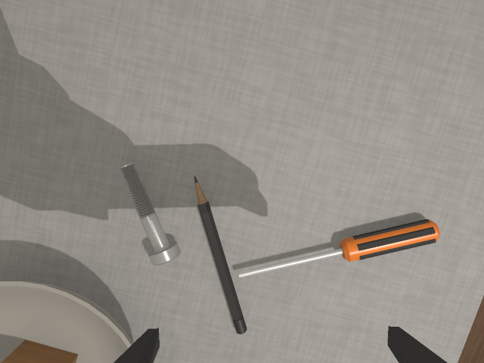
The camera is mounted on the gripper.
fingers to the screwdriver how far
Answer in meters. 0.122 m
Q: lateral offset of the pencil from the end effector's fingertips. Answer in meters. 0.032 m to the left
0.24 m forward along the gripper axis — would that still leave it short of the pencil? no
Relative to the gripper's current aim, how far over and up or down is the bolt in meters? 0.082 m to the left; 0.030 m up
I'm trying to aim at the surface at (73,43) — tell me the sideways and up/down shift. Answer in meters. 0.136 m to the left; 0.155 m up
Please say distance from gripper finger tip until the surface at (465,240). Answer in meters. 0.195 m
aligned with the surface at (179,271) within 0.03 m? no
